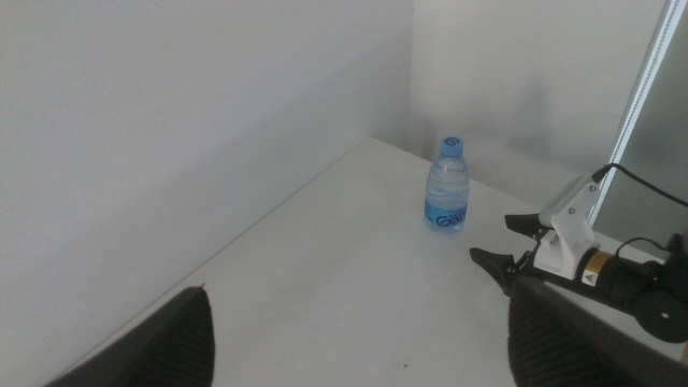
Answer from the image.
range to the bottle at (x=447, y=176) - 68.9 cm.
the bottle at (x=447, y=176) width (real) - 6.0 cm.
